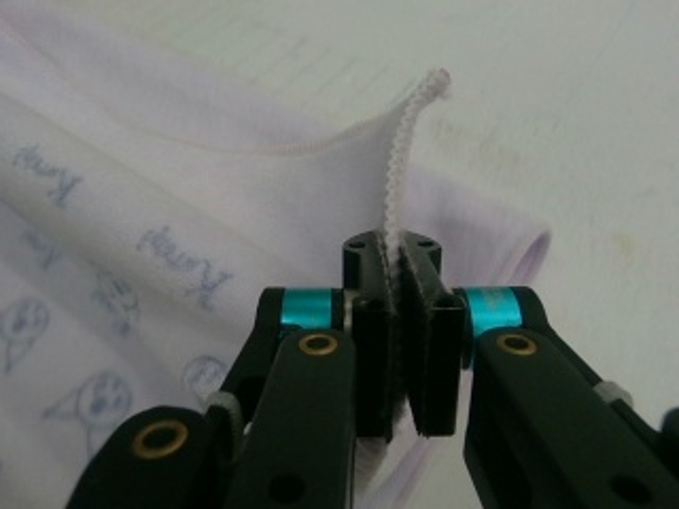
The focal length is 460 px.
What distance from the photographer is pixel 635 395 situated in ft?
0.49

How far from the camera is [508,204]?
196 millimetres

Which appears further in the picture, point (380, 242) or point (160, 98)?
point (160, 98)

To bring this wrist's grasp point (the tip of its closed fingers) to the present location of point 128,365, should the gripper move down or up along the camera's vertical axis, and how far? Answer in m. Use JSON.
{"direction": "down", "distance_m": 0.035}

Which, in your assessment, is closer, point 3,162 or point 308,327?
point 308,327

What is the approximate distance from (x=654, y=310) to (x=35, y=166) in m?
0.25

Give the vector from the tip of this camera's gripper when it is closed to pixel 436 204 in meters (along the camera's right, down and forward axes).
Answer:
(0.031, -0.027, 0.075)

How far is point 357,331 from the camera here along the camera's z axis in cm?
8.2

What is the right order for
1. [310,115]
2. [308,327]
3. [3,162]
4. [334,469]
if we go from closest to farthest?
[334,469] → [308,327] → [3,162] → [310,115]

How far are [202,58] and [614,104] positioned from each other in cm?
23.0

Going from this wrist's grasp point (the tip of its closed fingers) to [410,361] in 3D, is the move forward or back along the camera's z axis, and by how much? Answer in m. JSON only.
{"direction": "back", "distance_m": 0.024}

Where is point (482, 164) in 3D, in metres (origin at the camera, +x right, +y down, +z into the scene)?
(0.066, -0.041, 0.211)

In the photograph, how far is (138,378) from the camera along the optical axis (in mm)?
167

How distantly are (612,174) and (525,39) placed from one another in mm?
110

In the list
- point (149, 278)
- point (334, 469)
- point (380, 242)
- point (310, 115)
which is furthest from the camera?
point (310, 115)

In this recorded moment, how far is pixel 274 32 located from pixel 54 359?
0.735ft

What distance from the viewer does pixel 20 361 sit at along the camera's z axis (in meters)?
0.17

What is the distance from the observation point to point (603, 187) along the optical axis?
19.9cm

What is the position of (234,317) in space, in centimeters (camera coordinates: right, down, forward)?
(-3.6, 2.1, 15.8)

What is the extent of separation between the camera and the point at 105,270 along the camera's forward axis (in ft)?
0.60

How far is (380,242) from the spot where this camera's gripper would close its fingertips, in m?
0.01

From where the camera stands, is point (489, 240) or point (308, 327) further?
point (489, 240)

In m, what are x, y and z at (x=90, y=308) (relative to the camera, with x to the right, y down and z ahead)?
(-0.100, 0.022, 0.184)

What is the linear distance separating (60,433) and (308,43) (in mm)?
239

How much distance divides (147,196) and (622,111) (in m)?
0.22

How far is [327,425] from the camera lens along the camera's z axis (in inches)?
2.17

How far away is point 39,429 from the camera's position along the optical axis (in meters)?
0.16
